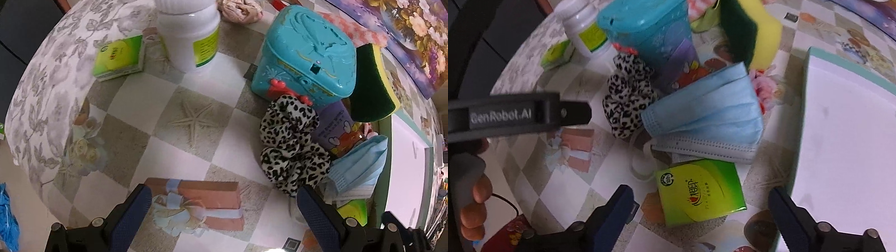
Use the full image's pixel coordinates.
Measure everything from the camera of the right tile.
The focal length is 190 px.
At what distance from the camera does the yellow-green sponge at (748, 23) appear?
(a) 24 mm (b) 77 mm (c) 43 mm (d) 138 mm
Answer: (d) 138 mm
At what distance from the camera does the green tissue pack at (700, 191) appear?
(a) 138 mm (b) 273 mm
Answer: (a) 138 mm
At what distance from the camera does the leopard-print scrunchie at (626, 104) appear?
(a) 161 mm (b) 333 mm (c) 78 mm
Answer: (a) 161 mm
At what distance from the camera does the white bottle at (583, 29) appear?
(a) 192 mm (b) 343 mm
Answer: (a) 192 mm
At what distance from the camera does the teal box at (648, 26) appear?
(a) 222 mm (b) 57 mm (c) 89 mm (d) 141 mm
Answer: (d) 141 mm
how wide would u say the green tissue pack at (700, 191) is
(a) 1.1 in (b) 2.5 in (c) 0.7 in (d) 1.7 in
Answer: (b) 2.5 in
